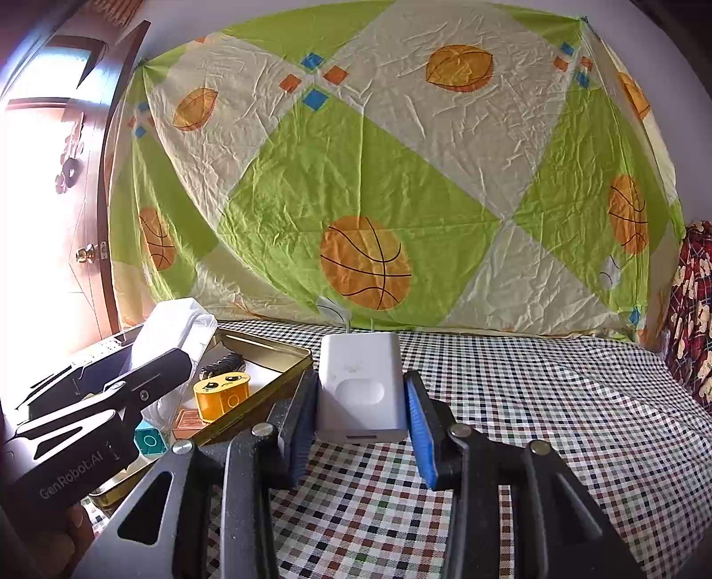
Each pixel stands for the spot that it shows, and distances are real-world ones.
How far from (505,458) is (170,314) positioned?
184 millimetres

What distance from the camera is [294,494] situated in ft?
0.568

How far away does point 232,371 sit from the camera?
28.8 centimetres

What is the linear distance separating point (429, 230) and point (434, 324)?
0.163 metres

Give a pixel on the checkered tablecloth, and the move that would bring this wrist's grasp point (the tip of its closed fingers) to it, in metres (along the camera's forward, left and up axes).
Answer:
(534, 401), offset (0.139, -0.212, -0.078)

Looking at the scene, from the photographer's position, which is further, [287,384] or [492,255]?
[492,255]

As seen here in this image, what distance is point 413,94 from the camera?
1.178ft

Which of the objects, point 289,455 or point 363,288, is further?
point 363,288

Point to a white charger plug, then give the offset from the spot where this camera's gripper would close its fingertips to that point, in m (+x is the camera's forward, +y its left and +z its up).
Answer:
[361, 385], offset (-0.020, 0.000, 0.004)

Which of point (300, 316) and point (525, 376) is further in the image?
point (300, 316)

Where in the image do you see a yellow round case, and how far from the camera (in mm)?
[223, 394], 219 mm

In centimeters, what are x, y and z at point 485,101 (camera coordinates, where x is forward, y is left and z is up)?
(33.8, -22.0, 35.6)

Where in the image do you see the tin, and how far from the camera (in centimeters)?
(267,352), 35.6 centimeters

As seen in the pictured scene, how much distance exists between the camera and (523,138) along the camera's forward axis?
0.343m

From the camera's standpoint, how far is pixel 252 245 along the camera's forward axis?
49.0 cm

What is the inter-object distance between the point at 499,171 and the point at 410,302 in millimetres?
274

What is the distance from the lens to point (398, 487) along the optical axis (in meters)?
0.181

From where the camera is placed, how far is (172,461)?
56 millimetres

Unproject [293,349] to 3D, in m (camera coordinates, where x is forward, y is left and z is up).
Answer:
(0.329, 0.082, -0.052)

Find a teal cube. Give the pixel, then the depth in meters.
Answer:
(150, 441), 0.172 meters

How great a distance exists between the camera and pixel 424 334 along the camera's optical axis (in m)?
0.489

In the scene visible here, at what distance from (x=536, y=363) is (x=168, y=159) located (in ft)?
2.873
